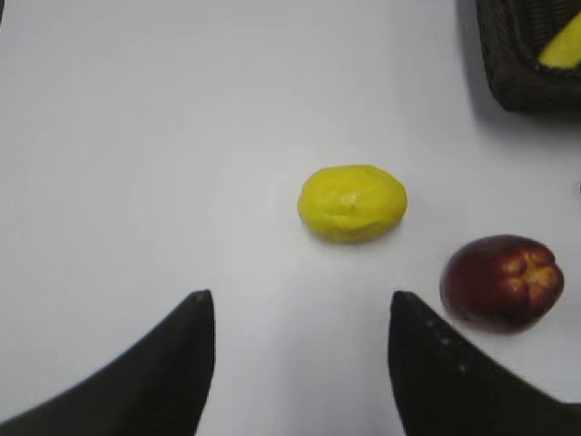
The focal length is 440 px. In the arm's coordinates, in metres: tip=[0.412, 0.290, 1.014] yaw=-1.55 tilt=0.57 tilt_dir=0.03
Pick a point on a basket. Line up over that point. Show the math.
Basket: pixel (517, 27)
Going straight down, the gripper lands at: (298, 308)
Error right in the image ≈ 0.152 m
Error up in the image ≈ 0.195 m
Image right, in the arm's axes = (cos(yaw), sin(yaw)) = (cos(-1.55), sin(-1.55)) = (0.021, -1.000)
Image up, in the arm's axes = (-sin(yaw), cos(yaw)) = (1.000, 0.021)
Move = error right × image right + error up × image up = 0.152 × (0.021, -1.000) + 0.195 × (1.000, 0.021) = (0.198, -0.148) m
New position = tip + move = (0.412, 0.290) + (0.198, -0.148) = (0.610, 0.142) m
Distance to move = √(0.198² + (-0.148)²) = 0.247 m
Lined up to begin with (within 0.02 m)? 0.247 ≥ 0.02, so no
